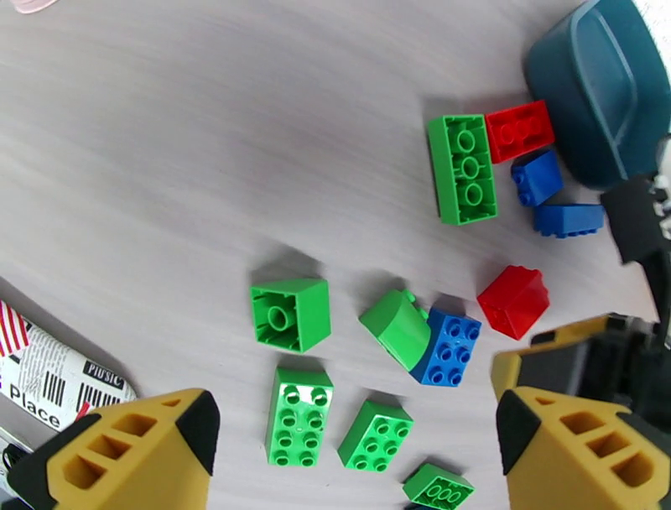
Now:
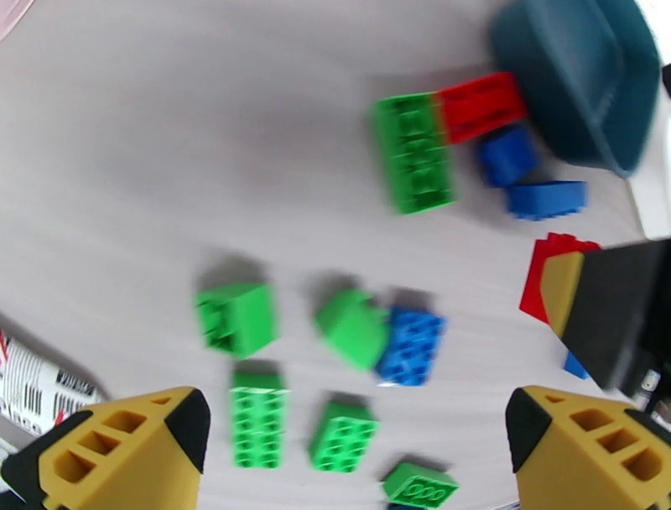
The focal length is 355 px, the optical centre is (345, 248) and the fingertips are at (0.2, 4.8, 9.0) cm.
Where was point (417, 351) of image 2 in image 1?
[455, 352]
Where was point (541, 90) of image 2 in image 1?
[572, 120]
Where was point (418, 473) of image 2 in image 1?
[439, 474]
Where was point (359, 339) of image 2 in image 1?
[405, 339]
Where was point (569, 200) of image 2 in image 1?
[590, 221]
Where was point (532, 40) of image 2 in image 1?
[565, 72]
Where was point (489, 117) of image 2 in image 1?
[525, 141]
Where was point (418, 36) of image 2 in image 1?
[467, 61]
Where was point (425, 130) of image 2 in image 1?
[476, 149]
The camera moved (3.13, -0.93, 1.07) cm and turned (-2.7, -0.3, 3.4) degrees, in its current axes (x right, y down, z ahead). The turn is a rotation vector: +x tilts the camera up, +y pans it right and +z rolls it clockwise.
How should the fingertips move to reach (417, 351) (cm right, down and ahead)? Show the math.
Same point in image 1: (455, 352)
Lens distortion: too large to triangulate
Depth ≈ 20.3 cm
Right of the camera ≈ 4.3 cm
Down from the camera ≈ 6.1 cm
From the fingertips = (right, down, depth) − fingertips = (4.3, 6.1, 20.3) − (0.2, 4.8, 9.0) = (4.1, 1.3, 11.3) cm
Would the fingertips close on that exact spot? no
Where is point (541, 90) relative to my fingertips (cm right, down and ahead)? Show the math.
Same point in image 1: (572, 120)
Lens distortion: too large to triangulate
Depth ≈ 18.0 cm
Right of the camera ≈ 12.5 cm
Down from the camera ≈ -10.1 cm
From the fingertips = (right, down, depth) − fingertips = (12.5, -10.1, 18.0) − (0.2, 4.8, 9.0) = (12.3, -14.9, 9.0) cm
Would the fingertips close on that exact spot? no
